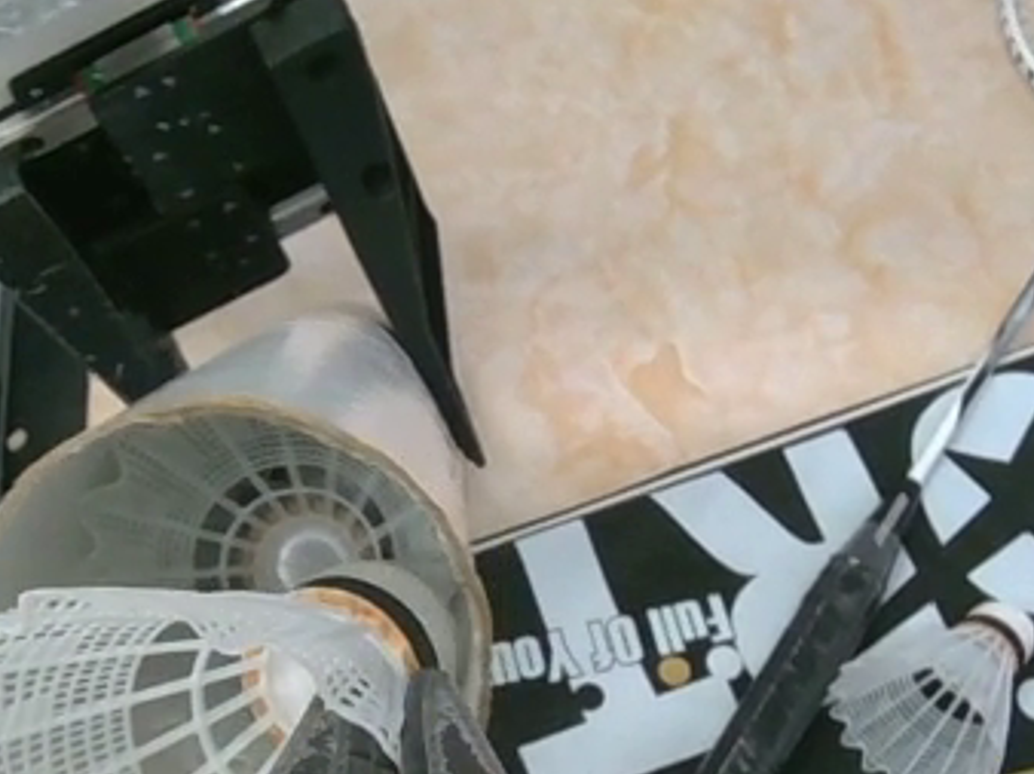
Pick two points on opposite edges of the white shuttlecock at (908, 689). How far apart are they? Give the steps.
True span ≈ 6.8 cm
Edge pixels: (838, 670), (1012, 719)
Span in pixels = √((1012 − 838)² + (719 − 670)²) = 181 px
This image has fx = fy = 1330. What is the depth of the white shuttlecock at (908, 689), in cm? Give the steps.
Distance = focal length × true span / span in pixels = 1330 × 6.8 / 181 = 50.0 cm
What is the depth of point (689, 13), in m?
0.64
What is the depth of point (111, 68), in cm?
28.9
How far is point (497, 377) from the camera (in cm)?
56.3
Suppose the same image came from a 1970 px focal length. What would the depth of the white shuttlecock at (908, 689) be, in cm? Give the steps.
Distance = focal length × true span / span in pixels = 1970 × 6.8 / 181 = 74.0 cm
